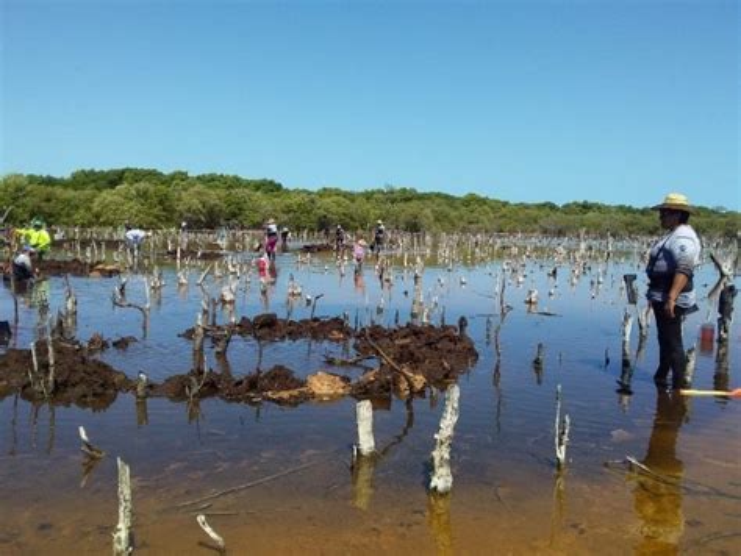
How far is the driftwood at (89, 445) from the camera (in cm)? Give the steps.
Edges: (78, 427), (102, 457)
Physical span ≈ 34.8 cm
Span in pixels = √((102 − 78)² + (457 − 427)²) = 38 px
Focal length ≈ 710 px
Depth = focal length × physical span ÷ span in pixels = 710 × 34.8 ÷ 38 = 650.2 cm
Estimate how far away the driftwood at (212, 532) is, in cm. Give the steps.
Edges: (196, 514), (224, 550)
Physical span ≈ 28.6 cm
Span in pixels = √((224 − 196)² + (550 − 514)²) = 46 px
Depth = focal length × physical span ÷ span in pixels = 710 × 28.6 ÷ 46 = 441.4 cm
